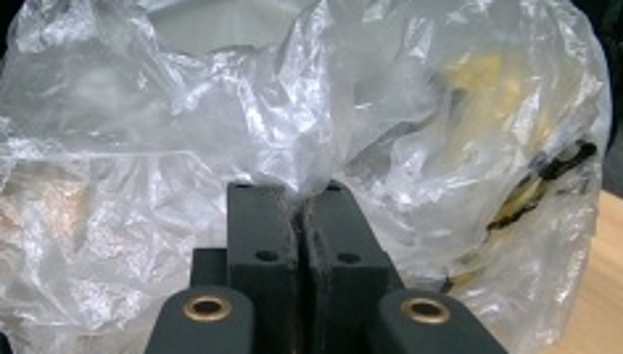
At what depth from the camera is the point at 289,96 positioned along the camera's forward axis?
0.410ft

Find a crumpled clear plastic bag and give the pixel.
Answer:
(299,162)

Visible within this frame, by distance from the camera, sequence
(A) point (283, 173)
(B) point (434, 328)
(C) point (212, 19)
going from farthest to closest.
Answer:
(C) point (212, 19), (A) point (283, 173), (B) point (434, 328)

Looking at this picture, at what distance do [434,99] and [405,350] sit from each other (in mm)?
81

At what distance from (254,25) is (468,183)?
0.759 ft

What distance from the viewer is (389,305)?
0.08 m

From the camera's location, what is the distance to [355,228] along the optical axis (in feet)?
0.30

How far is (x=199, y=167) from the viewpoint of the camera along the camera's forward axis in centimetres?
12.5

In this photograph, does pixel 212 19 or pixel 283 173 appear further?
pixel 212 19

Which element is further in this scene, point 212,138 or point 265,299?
point 212,138

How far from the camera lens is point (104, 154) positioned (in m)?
0.13

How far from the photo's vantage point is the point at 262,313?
0.265ft

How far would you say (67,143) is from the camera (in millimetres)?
130

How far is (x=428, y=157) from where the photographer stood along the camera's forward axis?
0.13m

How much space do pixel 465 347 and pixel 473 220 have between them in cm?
6.7

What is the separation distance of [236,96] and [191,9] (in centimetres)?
20.0

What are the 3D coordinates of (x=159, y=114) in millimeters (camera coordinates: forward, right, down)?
(131, -35, -14)

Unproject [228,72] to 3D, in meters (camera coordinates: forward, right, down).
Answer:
(0.132, -0.019, -0.024)
